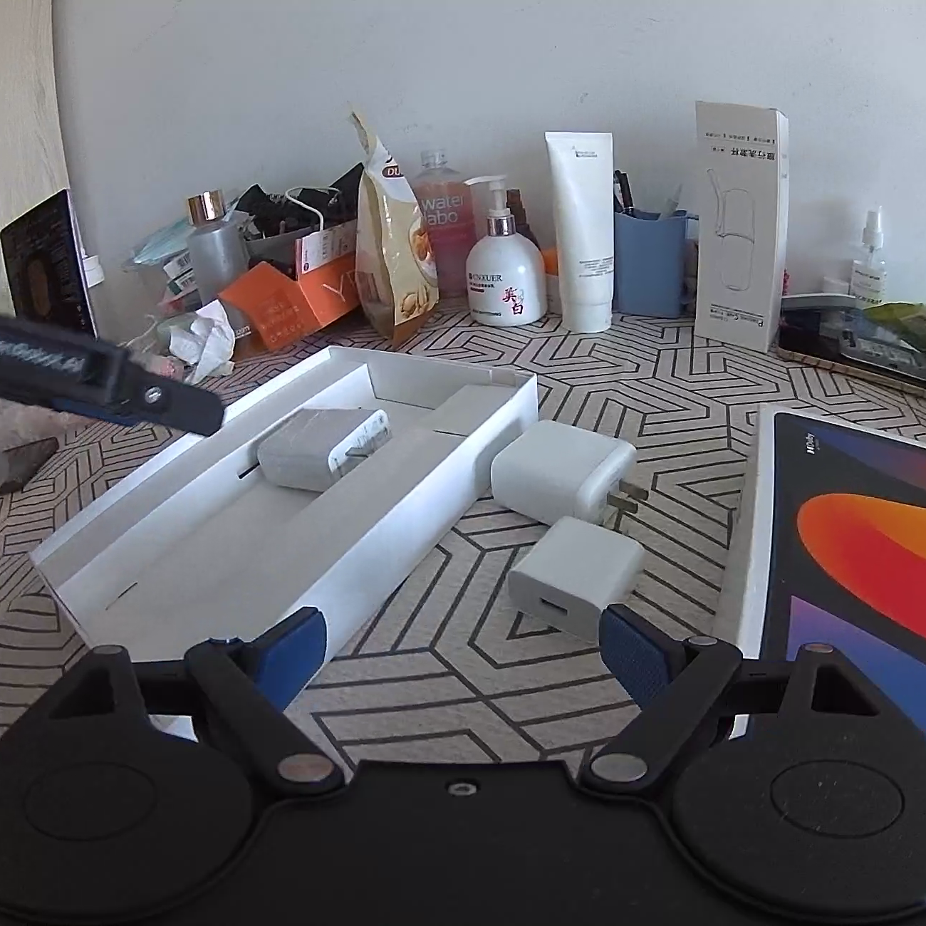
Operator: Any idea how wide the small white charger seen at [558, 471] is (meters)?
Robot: 0.061
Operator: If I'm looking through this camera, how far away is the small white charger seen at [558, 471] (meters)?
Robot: 0.246
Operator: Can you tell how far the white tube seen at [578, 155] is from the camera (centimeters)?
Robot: 37.8
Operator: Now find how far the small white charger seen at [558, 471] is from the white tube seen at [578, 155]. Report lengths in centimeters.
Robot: 31.2
